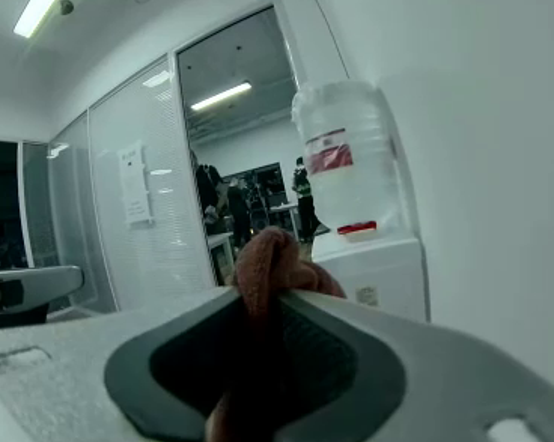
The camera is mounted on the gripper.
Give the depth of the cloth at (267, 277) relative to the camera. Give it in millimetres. 104 mm
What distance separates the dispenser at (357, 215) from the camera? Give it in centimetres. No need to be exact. 59 cm
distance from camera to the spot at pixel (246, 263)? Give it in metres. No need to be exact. 0.11 m
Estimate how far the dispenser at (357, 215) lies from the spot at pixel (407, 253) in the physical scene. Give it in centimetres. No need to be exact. 16 cm
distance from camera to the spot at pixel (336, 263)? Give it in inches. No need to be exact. 23 in
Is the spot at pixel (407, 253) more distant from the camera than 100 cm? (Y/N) N
